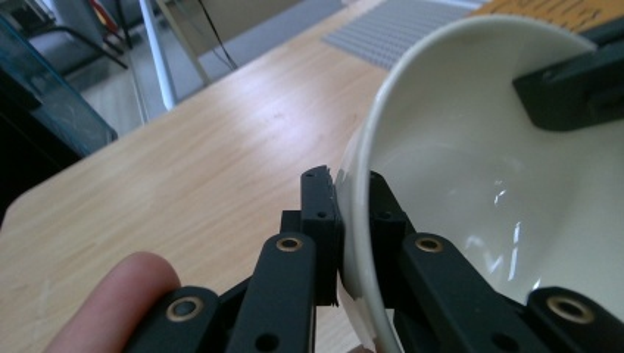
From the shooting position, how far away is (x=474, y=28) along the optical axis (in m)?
0.081

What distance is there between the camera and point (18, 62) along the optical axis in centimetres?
127.6

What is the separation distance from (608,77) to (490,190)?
0.171 feet

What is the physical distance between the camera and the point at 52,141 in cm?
116.0

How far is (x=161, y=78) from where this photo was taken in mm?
1713

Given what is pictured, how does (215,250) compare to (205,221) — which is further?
(205,221)

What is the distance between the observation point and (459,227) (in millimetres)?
132

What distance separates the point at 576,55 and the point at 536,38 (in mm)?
12

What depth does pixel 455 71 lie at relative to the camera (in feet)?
0.309

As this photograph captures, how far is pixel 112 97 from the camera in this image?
2.530m

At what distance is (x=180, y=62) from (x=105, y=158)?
1779mm

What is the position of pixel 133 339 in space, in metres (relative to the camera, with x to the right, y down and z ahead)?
(-0.030, 0.028, 0.054)

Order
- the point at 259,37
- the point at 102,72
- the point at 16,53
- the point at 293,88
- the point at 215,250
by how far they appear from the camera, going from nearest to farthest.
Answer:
the point at 215,250 → the point at 293,88 → the point at 16,53 → the point at 259,37 → the point at 102,72

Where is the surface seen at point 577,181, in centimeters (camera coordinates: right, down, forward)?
(9.2, 0.2, 10.9)

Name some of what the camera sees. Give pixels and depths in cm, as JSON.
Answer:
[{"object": "bowl", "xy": [471, 191], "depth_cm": 13.0}]

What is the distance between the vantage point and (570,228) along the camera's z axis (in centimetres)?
11.5

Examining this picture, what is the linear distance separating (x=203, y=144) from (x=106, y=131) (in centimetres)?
171.2

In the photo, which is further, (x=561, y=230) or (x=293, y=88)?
(x=293, y=88)
